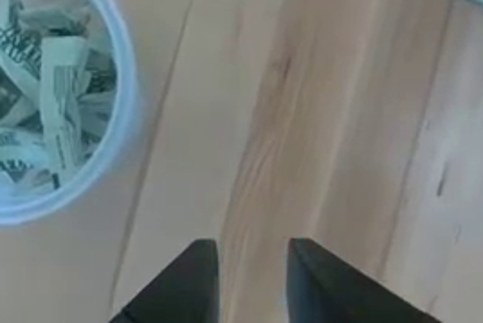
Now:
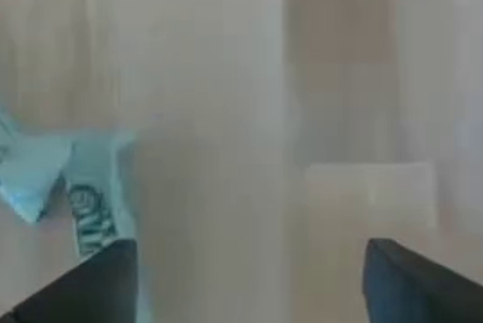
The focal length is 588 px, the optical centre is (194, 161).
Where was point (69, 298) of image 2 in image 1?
on the gripper
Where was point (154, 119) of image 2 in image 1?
out of view
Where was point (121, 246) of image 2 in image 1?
on the gripper
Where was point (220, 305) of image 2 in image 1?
out of view
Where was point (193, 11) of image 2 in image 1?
out of view
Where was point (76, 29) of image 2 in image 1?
out of view
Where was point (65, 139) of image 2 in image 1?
out of view
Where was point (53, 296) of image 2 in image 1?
on the gripper
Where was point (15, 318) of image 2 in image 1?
on the gripper
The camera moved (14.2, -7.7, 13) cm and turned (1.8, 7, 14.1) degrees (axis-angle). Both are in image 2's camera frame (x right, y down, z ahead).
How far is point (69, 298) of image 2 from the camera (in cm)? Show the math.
Match in image 1: it moves with the camera, so can't triangulate
Estimated depth ~ 7.9 cm
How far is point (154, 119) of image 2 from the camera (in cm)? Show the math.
Match in image 1: out of view, so can't triangulate
Estimated depth ~ 14.6 cm
